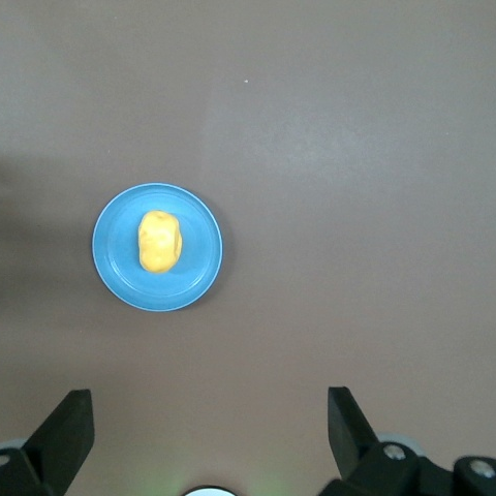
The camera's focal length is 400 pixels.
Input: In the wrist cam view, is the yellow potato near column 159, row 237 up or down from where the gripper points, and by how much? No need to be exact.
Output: 0.03 meters up.
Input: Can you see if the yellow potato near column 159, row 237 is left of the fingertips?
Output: yes
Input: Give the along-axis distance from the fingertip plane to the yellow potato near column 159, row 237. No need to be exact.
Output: Roughly 0.42 meters.
